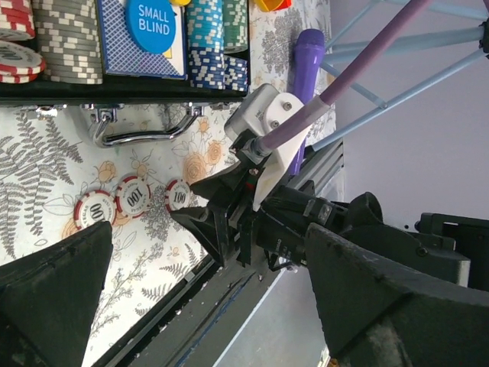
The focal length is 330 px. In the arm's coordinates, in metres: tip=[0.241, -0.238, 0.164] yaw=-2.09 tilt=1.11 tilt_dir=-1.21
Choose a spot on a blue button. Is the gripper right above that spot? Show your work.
Blue button: pixel (150, 22)
Where the gripper would land: (42, 197)
Error right in the image: about 0.075 m
Error up in the image: about 0.137 m
Image right, in the arm's axes = (cos(yaw), sin(yaw)) = (cos(-2.09), sin(-2.09)) = (-0.496, -0.868)
Image up, in the arm's axes = (-sin(yaw), cos(yaw)) = (0.868, -0.496)
Move = error right * image right + error up * image up = 0.075 * (-0.496, -0.868) + 0.137 * (0.868, -0.496) = (0.082, -0.133) m
Goal = tip + move = (0.241, -0.238) + (0.082, -0.133) = (0.323, -0.371) m
Distance to move = sqrt(0.082^2 + (-0.133)^2) = 0.156 m
Lined up (within 0.02 m)? 0.156 >= 0.02, so no
